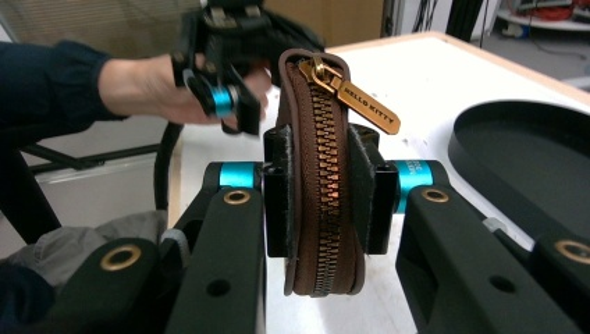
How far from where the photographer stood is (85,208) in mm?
1305

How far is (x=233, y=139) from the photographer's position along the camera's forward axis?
385mm

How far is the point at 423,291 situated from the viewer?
7.3cm

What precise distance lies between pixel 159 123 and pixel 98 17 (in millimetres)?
566

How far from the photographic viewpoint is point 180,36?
19.4 centimetres

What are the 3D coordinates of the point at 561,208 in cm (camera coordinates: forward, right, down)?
(26.0, 23.1, 3.6)

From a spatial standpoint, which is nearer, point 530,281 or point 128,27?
point 530,281

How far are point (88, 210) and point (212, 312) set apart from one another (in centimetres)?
152.9

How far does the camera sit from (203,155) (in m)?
0.364

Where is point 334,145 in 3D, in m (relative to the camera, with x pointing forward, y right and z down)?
(0.104, 0.014, -0.007)

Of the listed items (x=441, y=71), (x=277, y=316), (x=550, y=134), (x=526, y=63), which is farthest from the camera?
(x=526, y=63)

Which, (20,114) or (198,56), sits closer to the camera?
(198,56)

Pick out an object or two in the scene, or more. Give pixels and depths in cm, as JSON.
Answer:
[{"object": "gold pull tag", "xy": [362, 102], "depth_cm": 11.2}]

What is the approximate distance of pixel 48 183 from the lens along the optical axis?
1.458m

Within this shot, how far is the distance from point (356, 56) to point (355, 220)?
1.739 feet

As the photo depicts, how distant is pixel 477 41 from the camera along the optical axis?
222.9 cm

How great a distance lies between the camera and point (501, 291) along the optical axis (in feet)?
0.158

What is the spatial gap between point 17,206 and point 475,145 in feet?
2.057
